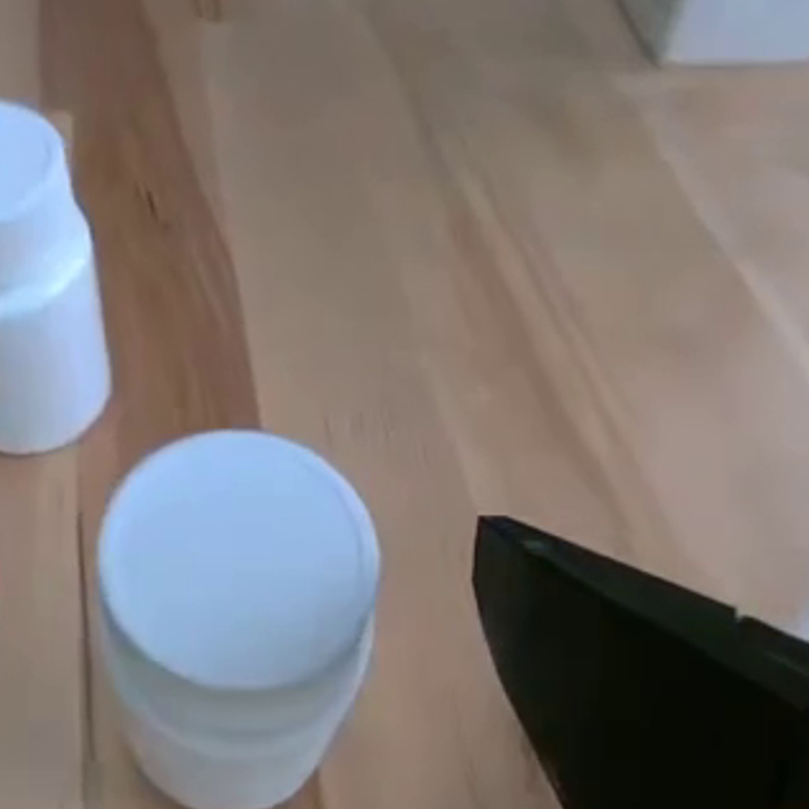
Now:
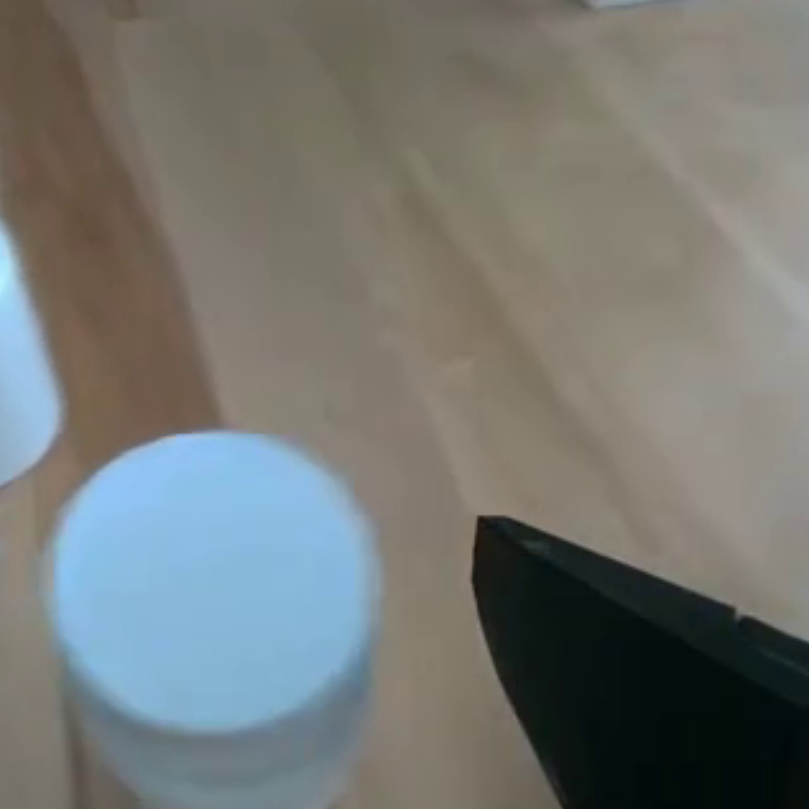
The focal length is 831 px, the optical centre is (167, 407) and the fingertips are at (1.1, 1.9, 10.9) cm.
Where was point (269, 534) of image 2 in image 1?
[292, 527]
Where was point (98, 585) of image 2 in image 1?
[140, 557]
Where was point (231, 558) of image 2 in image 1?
[258, 544]
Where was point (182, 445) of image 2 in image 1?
[222, 442]
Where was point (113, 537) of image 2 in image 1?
[157, 520]
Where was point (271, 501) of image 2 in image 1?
[298, 498]
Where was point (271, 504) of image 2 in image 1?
[298, 501]
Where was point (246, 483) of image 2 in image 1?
[273, 484]
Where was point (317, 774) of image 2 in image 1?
[312, 736]
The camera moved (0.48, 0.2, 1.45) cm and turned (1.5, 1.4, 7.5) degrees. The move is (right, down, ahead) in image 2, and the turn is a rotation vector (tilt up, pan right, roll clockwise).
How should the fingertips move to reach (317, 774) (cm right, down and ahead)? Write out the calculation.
In image 1: (312, 736)
Lens distortion: small
Without the rotation = (312, 736) rotated by (-1.5, -1.4, -7.5) degrees = (336, 739)
Shift in y = 739 - 774 = -35 px
Pixels from centre = 739 - 407 = 332 px
Depth = (focal length * move down - pixels from centre * move ahead) / shift = (831 * 0.2 - 332 * 1.45) / (-35) = (166.2 - 481.4) / (-35) = -315.2 / (-35) = 9.0 cm
Right of the camera = (x - centre x) * depth / focal length = (317 - 167) * 9.0 / 831 = 1.6 cm
Down from the camera = (y - centre y) * depth / focal length = (774 - 407) * 9.0 / 831 = 4.0 cm
Offset = (right, down, depth) - fingertips = (1.6, 4.0, 9.0) - (1.1, 1.9, 10.9) = (0.5, 2.1, -1.9) cm
If I closed now, would that point be between the fingertips? maybe
